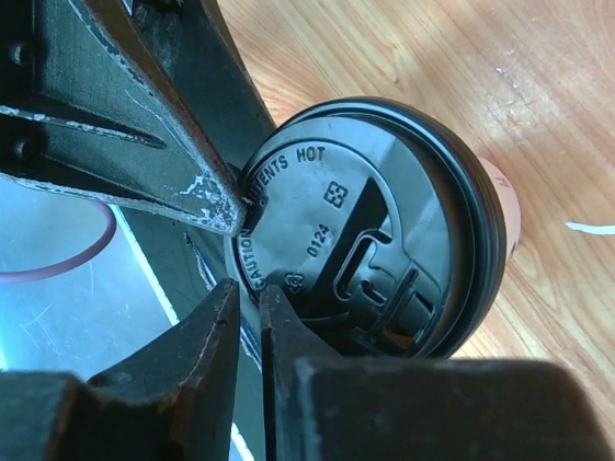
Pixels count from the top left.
Next: depth of the spot at (179,267) minus depth of the spot at (401,287).
A) 14.6 cm B) 35.2 cm C) 22.7 cm D) 9.4 cm
=> C
the spot at (213,222) or the spot at (603,47) nearer to camera
A) the spot at (213,222) B) the spot at (603,47)
=> A
How much is the distance from the spot at (186,256) to the spot at (447,52)?
A) 22.1 cm B) 12.5 cm C) 7.0 cm D) 4.0 cm
=> A
Give the depth of the spot at (122,108) relative to the camera.
A) 22.7 cm B) 13.5 cm
=> B
Along the optical axis, what's the offset from the spot at (447,52) to the spot at (186,256)?
A) 3.8 cm B) 11.5 cm C) 2.2 cm D) 6.6 cm
=> B
